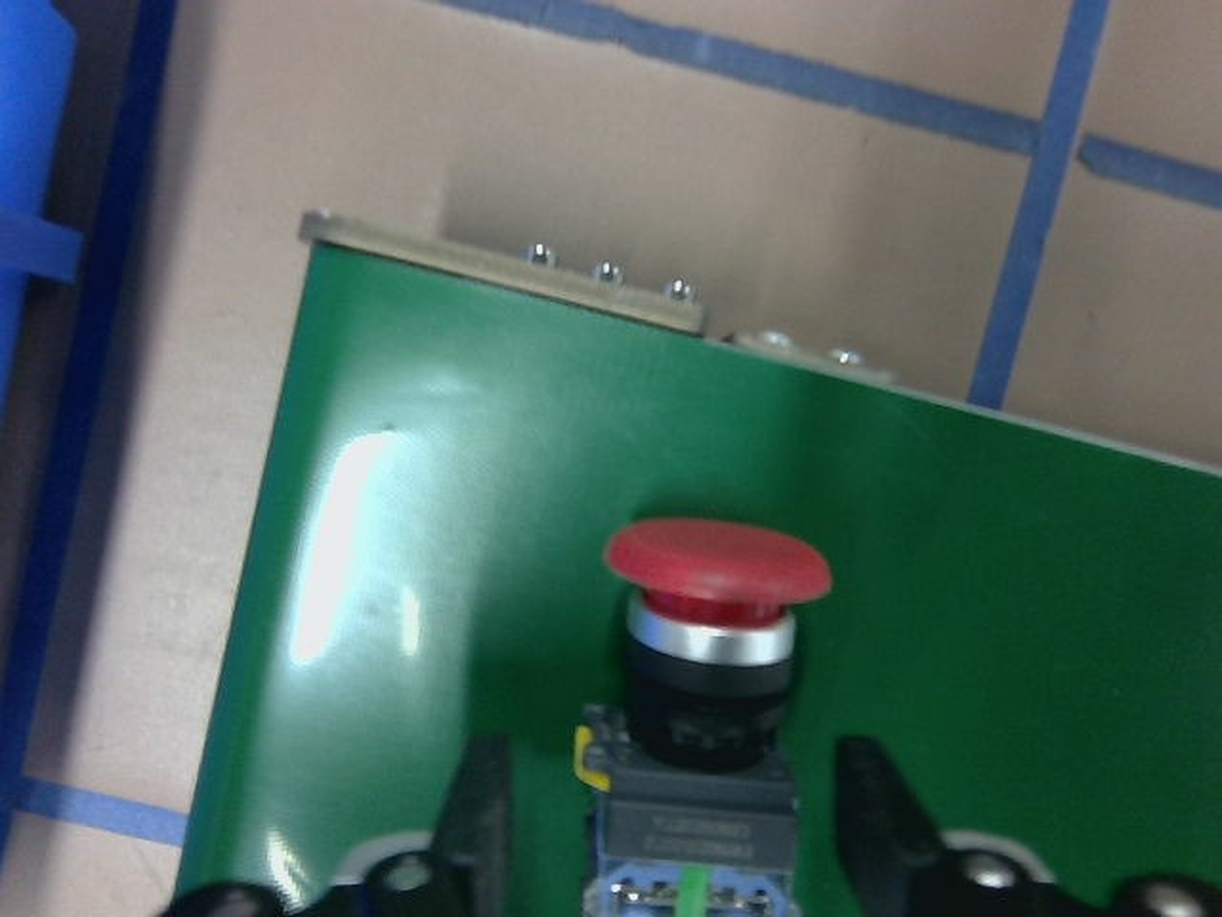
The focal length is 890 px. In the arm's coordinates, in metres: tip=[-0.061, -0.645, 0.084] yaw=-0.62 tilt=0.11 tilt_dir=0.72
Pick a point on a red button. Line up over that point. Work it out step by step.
Red button: pixel (707, 572)
Spot straight below the gripper: (684, 779)
Gap right in the image ≈ 0.005 m
Gap up in the image ≈ 0.038 m
Image right, in the arm's axes = (cos(yaw), sin(yaw)) = (cos(-0.62), sin(-0.62)) = (0.814, -0.581)
Image up, in the arm's axes = (-sin(yaw), cos(yaw)) = (0.581, 0.814)
Move = gap right × image right + gap up × image up = 0.005 × (0.814, -0.581) + 0.038 × (0.581, 0.814) = (0.026, 0.028) m
Goal = tip + move = (-0.061, -0.645) + (0.026, 0.028) = (-0.035, -0.617) m
Distance to move = √(0.026² + 0.028²) = 0.038 m
Lined up before moving (within 0.02 m)? 0.038 ≥ 0.02, so no
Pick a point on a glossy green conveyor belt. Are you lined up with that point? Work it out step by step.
Glossy green conveyor belt: pixel (1016, 629)
Spot straight below the gripper: (684, 779)
Gap right in the image ≈ 0.070 m
Gap up in the image ≈ 0.022 m
Image right, in the arm's axes = (cos(yaw), sin(yaw)) = (cos(-0.62), sin(-0.62)) = (0.814, -0.581)
Image up, in the arm's axes = (-sin(yaw), cos(yaw)) = (0.581, 0.814)
Move = gap right × image right + gap up × image up = 0.070 × (0.814, -0.581) + 0.022 × (0.581, 0.814) = (0.070, -0.023) m
Goal = tip + move = (-0.061, -0.645) + (0.070, -0.023) = (0.009, -0.668) m
Distance to move = √(0.070² + (-0.023)²) = 0.074 m
Lined up (within 0.02 m)? 0.074 ≥ 0.02, so no
